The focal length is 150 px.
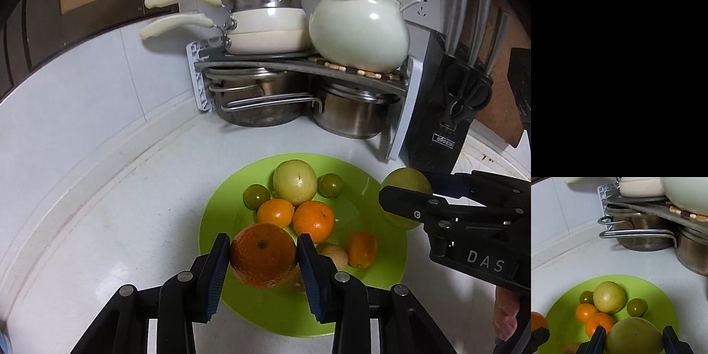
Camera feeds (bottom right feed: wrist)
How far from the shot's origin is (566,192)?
38.8cm

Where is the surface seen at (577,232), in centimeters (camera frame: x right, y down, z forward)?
(-13.5, -10.8, 45.8)

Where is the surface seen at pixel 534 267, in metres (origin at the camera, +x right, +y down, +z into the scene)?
(-0.276, -0.004, 0.427)

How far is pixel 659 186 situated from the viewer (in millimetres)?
267

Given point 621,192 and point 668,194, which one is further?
point 621,192

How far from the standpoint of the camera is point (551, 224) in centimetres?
41.4

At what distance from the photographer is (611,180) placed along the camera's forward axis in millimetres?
428

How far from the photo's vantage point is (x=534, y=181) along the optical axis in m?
0.369

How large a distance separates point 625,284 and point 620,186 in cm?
24.2

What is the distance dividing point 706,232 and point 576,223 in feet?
1.282

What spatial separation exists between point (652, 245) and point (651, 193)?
126 millimetres

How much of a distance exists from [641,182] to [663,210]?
102 millimetres

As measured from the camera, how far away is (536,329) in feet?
0.438

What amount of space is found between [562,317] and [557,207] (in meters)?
0.325

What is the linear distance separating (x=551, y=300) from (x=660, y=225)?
29.1cm

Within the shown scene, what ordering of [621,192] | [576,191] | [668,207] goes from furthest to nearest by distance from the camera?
[576,191] → [621,192] → [668,207]

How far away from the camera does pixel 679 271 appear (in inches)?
11.36

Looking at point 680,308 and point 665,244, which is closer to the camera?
point 680,308

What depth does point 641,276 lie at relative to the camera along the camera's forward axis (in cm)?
29.8

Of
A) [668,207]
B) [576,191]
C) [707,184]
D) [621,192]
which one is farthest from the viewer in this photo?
[576,191]

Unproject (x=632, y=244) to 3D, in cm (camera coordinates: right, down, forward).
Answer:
(3.1, -5.3, 36.5)

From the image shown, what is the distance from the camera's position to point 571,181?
1.154 feet

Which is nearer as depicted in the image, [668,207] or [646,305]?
[646,305]
